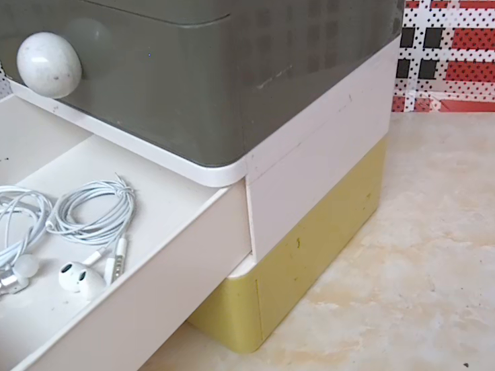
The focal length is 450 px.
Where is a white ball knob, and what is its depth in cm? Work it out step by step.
Pixel: (50, 72)
Opposite edges: (17, 64), (80, 64)
Apparent size = 80 − 17 = 63 px
Actual size ≈ 2.9 cm
Depth = focal length × actual size / apparent size = 450 × 2.9 / 63 = 20.7 cm
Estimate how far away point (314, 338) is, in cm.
32.2
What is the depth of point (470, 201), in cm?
41.6
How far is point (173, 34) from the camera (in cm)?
17.8
